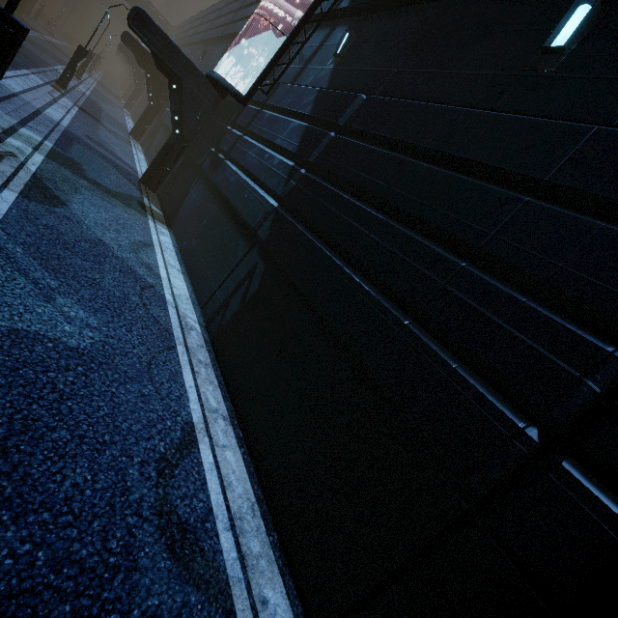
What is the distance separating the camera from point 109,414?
3.58 metres

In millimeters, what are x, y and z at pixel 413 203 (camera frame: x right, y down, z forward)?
(1473, -1486, 4344)

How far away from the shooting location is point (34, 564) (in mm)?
2227

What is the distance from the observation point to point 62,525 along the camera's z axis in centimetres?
250

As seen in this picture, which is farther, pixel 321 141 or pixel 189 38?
pixel 189 38

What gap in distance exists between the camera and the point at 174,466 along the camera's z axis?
3.64m

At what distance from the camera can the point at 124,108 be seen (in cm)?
3356

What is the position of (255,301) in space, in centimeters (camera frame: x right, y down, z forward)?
(-106, -14, 613)

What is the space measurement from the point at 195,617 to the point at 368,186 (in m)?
5.59

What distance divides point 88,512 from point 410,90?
24.8ft

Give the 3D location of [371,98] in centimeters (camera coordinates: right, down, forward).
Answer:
(121, -411, 602)

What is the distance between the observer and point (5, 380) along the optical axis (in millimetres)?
3066

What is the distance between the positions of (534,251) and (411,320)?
1.41 metres

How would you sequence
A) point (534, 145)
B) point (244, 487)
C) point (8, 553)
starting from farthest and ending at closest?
point (244, 487) > point (534, 145) > point (8, 553)

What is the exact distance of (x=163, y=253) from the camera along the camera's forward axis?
868cm

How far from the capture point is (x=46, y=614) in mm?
2084

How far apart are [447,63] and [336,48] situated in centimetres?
414

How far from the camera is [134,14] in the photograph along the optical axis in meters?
10.2

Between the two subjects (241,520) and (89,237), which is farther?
(89,237)

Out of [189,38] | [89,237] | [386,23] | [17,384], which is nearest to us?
[17,384]

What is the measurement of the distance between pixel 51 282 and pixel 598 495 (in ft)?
21.8

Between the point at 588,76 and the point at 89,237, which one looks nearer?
the point at 588,76

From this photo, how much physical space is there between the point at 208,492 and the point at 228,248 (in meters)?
5.53
